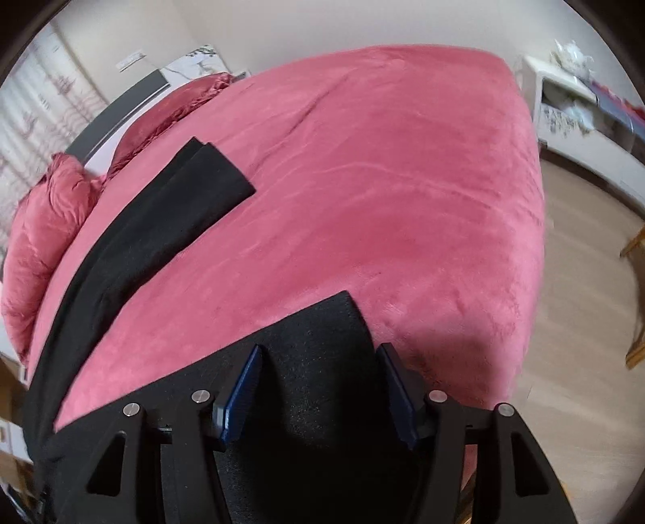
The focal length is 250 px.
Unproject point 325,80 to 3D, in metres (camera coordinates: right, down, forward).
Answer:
(0.009, -0.349, 0.325)

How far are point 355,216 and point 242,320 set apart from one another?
0.10 metres

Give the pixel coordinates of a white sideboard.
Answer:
(564, 100)

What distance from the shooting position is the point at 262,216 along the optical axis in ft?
0.61

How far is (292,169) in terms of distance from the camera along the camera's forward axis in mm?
206

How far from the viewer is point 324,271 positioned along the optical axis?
140 millimetres

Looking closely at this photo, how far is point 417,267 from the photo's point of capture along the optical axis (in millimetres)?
125

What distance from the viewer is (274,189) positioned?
199mm

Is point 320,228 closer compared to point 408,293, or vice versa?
point 408,293

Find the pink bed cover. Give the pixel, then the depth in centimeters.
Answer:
(383, 181), 16.6 centimeters

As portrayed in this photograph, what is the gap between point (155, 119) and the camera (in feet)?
2.42

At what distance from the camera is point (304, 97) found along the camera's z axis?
30.0cm

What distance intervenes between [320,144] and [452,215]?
0.485 feet

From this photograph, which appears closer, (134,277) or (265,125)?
(134,277)

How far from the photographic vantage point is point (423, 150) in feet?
0.56

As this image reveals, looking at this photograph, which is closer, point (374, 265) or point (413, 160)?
point (374, 265)

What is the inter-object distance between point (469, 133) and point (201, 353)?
0.28m

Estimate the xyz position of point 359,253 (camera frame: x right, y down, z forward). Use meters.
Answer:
(0.022, -0.017, 0.140)

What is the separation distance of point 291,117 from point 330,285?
263mm
